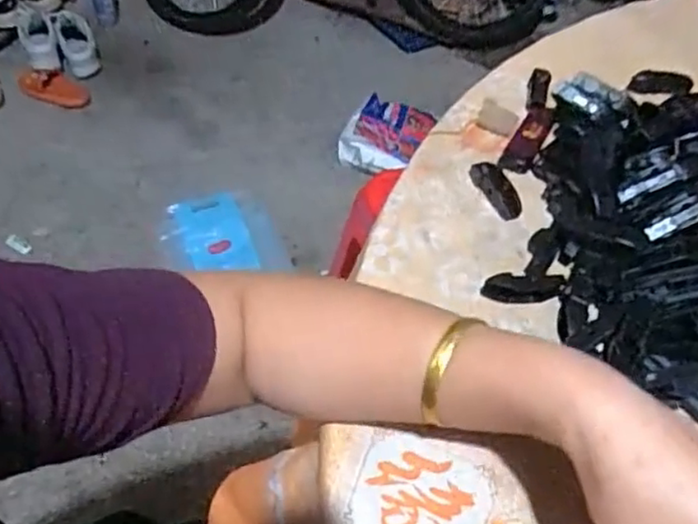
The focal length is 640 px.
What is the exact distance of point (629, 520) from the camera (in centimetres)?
24.9

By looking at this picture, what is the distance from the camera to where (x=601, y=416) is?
0.832ft

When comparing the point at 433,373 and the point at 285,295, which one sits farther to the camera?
the point at 285,295

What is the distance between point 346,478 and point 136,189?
130.1 centimetres

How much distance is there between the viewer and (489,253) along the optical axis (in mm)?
443

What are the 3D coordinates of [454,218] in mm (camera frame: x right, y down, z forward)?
(73, -30, 460)

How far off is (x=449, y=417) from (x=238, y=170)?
50.85 inches

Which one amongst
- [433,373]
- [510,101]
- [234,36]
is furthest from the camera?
[234,36]

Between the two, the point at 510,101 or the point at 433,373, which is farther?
the point at 510,101

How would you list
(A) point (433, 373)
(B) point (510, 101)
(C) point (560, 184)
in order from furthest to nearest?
(B) point (510, 101)
(C) point (560, 184)
(A) point (433, 373)

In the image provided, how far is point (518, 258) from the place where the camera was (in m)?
0.440

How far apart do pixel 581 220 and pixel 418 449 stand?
0.658 feet

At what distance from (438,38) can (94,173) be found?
1.066 metres

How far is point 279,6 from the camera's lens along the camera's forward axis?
1.839 m

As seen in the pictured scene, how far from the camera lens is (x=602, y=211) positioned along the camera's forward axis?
44.3cm

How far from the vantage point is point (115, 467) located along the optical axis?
40.83 inches

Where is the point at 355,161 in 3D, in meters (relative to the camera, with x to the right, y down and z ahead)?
(0.014, -0.234, 1.547)

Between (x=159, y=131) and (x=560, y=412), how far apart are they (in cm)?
139.5

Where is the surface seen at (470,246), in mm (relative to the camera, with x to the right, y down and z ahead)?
(82, -10, 444)

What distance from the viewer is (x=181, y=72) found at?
67.16 inches

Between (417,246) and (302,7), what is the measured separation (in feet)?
5.222

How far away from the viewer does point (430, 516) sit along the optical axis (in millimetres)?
325

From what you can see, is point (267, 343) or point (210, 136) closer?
point (267, 343)
